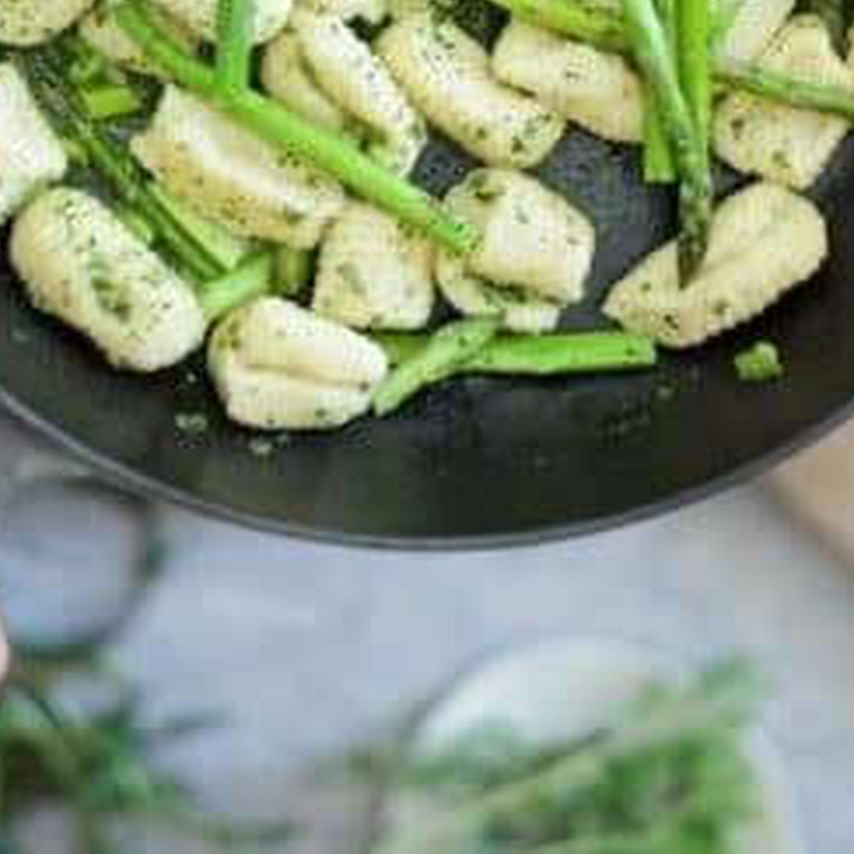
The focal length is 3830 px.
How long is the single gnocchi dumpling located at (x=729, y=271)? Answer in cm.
4.2 cm.
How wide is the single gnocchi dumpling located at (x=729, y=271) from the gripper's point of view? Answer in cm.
2.2 cm.
